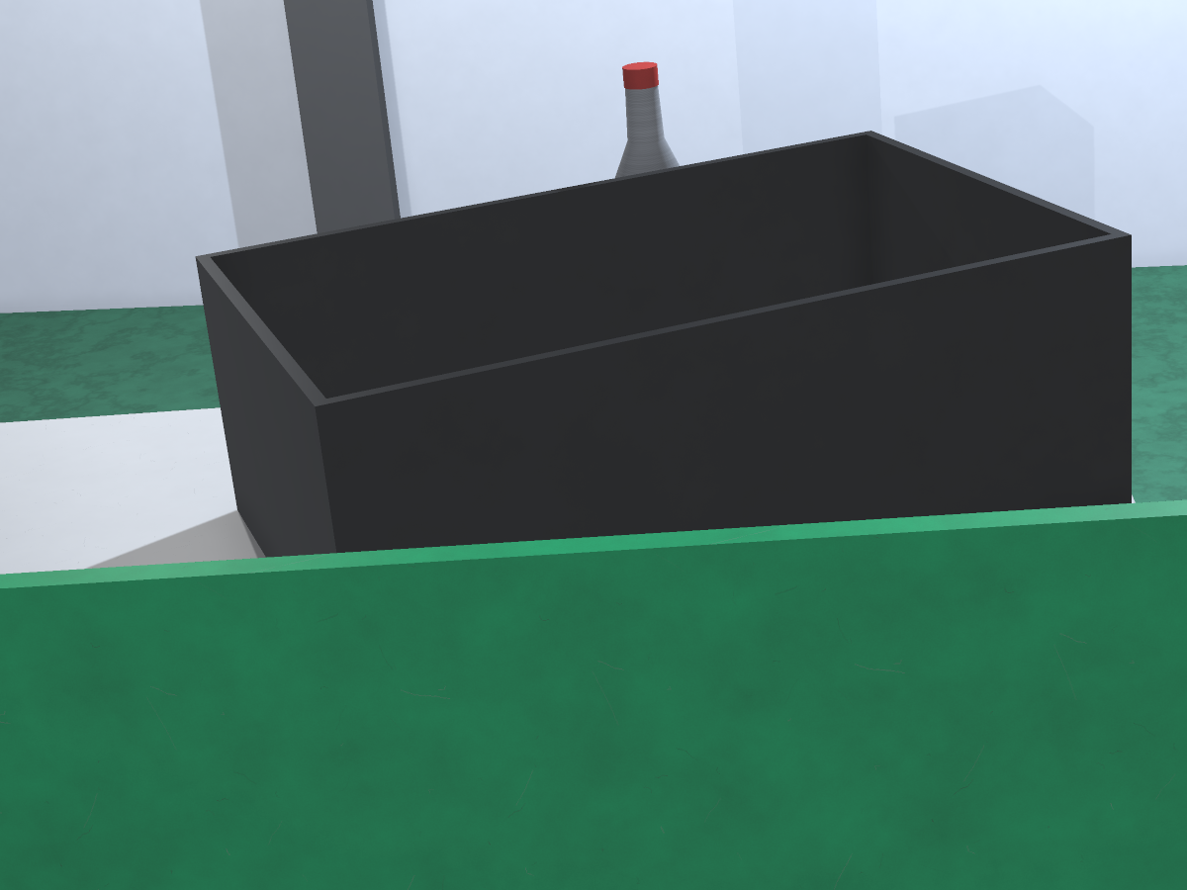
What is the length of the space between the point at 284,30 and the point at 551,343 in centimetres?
251.0

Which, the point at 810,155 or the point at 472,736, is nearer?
the point at 472,736

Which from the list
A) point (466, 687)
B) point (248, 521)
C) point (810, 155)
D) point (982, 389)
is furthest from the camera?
point (810, 155)

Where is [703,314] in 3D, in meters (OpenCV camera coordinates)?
(0.096, -0.113, 1.887)

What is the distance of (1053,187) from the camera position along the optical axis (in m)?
4.07

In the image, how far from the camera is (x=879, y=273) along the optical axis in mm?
1920

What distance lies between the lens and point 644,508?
1476 mm

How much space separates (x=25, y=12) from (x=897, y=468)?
10.315ft

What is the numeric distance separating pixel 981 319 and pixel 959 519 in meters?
0.37

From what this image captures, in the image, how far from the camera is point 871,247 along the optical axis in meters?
1.92

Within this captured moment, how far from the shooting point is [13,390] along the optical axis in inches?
158.89

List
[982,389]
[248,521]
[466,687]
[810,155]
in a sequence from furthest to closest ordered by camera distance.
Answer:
[810,155] > [248,521] > [982,389] > [466,687]

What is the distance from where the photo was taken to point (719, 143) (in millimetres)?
4135

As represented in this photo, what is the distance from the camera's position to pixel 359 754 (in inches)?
49.09

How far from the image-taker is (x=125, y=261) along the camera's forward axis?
442.1 cm

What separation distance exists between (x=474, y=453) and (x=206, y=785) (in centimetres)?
28.9

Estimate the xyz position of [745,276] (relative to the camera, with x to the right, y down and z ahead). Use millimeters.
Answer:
(132, -147, 1889)

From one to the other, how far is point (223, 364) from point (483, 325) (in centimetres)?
23.2

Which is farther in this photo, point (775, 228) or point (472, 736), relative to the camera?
point (775, 228)

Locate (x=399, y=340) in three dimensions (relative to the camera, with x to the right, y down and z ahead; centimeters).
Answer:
(-16.1, -8.6, 179.4)

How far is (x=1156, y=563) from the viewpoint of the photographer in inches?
46.32

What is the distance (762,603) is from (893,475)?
367 millimetres
